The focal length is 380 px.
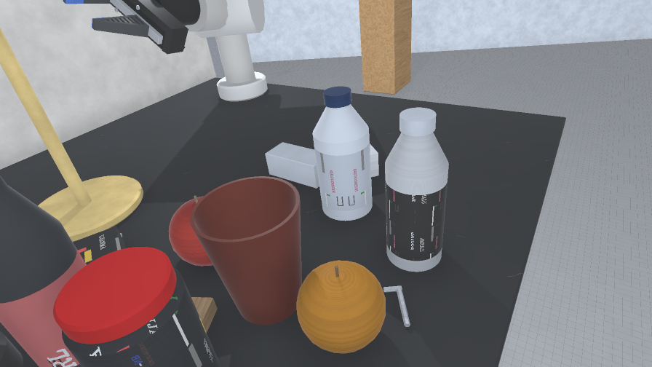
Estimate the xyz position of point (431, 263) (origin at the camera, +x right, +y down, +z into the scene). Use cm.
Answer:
(10.5, 8.0, 38.0)

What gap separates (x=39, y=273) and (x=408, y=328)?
277 mm

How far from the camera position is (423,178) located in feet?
1.06

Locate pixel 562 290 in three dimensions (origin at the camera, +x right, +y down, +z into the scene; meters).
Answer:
(0.677, 0.305, 1.091)

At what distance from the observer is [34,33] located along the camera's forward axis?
2.277 feet

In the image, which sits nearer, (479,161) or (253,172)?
(479,161)

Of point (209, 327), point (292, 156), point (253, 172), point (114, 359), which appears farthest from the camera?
point (253, 172)

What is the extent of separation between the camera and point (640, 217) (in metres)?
1.31

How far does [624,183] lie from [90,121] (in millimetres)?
1788

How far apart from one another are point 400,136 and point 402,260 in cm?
12.7

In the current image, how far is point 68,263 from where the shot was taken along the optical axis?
265mm

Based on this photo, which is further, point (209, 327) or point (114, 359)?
point (209, 327)

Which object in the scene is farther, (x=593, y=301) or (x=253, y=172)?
(x=593, y=301)

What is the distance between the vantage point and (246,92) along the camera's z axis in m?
0.85

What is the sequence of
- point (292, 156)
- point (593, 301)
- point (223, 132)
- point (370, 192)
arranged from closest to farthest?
point (370, 192) < point (292, 156) < point (223, 132) < point (593, 301)

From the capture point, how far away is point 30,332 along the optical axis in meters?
0.26

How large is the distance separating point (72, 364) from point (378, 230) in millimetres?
305

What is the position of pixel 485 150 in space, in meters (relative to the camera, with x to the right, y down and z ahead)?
(0.238, -0.049, 0.568)

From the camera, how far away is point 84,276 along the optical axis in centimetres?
24.8

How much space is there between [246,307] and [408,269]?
0.530ft

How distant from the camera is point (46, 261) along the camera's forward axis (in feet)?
0.82

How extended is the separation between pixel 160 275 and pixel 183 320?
35mm

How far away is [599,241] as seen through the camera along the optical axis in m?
1.24
